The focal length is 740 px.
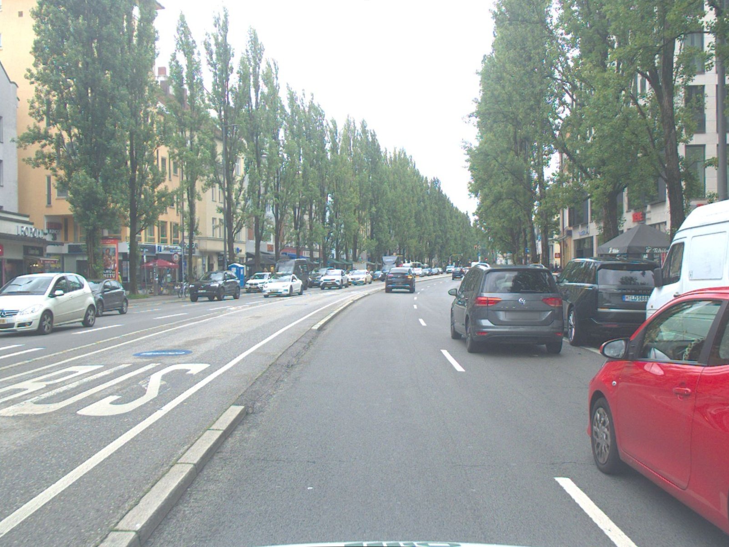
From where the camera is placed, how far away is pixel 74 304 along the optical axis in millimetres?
21053

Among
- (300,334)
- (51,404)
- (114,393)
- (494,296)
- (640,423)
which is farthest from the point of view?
(300,334)

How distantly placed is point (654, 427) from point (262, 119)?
7518 cm

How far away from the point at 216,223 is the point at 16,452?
74.5 m

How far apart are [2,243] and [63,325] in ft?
111

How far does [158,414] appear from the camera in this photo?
7.27m

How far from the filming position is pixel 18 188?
193ft

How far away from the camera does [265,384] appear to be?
9384 millimetres

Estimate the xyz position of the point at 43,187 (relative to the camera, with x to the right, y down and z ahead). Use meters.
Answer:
(-26.64, -6.80, 61.08)

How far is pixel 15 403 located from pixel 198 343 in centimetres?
640

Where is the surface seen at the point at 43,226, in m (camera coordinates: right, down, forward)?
(-26.75, -3.70, 61.15)

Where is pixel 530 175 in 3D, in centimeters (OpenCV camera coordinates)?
(1126, -638, 5007)

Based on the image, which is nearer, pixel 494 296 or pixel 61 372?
pixel 61 372

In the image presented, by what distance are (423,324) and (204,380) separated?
11.6 m

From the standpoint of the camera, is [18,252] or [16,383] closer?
[16,383]

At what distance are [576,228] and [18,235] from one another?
4885cm

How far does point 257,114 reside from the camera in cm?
7591

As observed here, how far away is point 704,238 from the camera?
10582mm

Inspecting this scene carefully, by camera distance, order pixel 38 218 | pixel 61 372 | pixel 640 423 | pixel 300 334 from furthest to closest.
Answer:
pixel 38 218 → pixel 300 334 → pixel 61 372 → pixel 640 423

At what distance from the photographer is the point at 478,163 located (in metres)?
49.0

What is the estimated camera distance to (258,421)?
7.40 metres

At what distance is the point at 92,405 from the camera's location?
25.9ft

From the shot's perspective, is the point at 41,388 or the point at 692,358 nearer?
the point at 692,358
